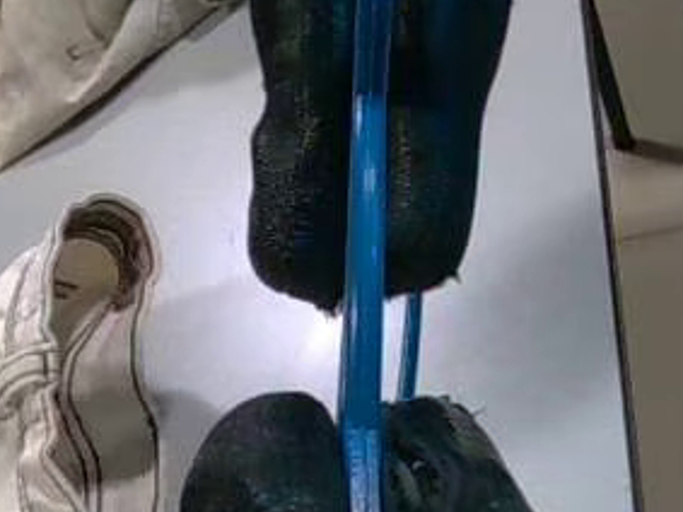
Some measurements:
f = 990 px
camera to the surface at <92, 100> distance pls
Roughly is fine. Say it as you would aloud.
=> fifty-seven centimetres
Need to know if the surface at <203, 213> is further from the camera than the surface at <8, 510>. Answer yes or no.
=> yes
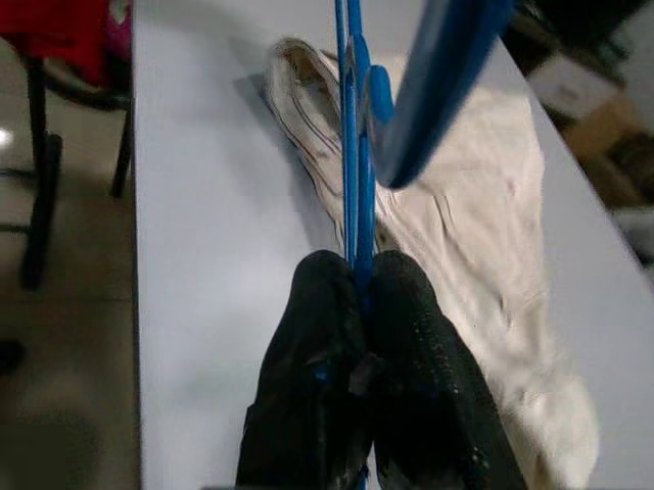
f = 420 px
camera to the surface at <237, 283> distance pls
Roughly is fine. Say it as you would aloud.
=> twenty-seven centimetres
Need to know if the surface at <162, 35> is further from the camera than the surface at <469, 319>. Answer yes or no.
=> yes
